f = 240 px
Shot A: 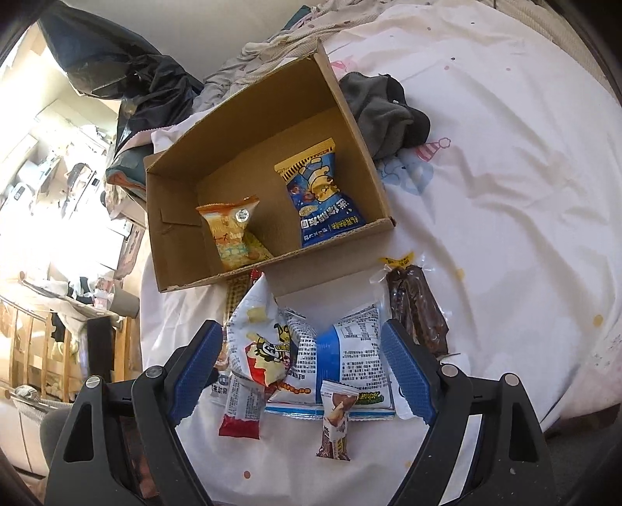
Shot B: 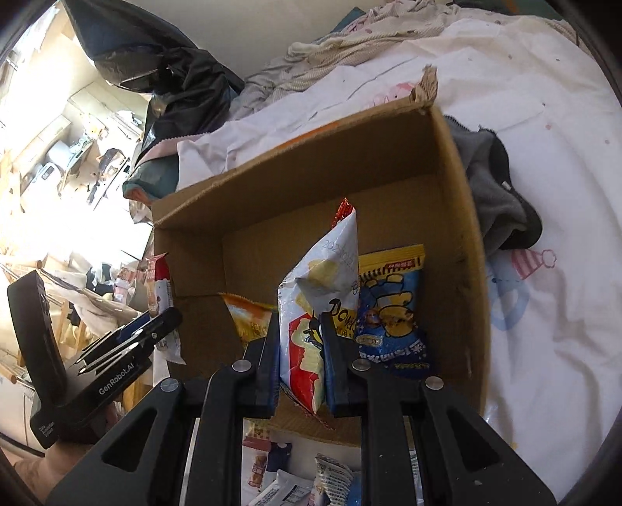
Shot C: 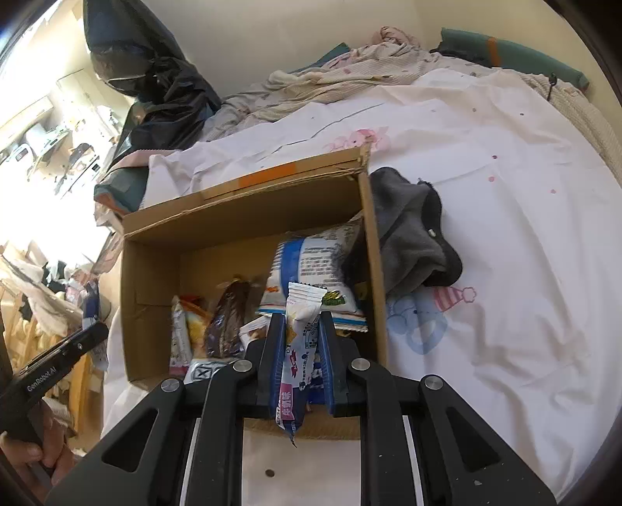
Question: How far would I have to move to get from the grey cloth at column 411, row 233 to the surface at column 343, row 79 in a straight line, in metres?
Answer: 0.688 metres.

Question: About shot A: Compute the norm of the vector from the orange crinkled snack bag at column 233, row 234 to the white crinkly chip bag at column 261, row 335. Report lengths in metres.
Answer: 0.131 metres.

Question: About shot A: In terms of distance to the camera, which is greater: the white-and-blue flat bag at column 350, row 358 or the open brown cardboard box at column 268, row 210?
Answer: The open brown cardboard box.

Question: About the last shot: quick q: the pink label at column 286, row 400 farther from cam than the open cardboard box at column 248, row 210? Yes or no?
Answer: No.

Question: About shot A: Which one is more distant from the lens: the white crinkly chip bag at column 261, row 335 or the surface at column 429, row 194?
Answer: The surface at column 429, row 194.

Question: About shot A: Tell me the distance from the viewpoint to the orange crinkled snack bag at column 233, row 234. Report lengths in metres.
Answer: 0.273 metres.

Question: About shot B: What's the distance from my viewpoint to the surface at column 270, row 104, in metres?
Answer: 0.690 metres.

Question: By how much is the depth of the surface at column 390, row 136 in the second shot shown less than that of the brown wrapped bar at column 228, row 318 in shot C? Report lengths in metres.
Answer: 0.101 metres.

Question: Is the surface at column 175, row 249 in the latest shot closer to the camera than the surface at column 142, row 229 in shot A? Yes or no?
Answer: Yes.

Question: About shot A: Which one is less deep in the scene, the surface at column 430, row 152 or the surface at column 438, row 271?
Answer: The surface at column 438, row 271.

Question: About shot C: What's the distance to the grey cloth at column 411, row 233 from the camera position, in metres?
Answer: 0.227 metres.

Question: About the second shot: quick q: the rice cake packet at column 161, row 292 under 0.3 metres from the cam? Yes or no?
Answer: Yes.

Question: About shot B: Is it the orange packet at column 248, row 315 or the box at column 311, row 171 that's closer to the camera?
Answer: The box.

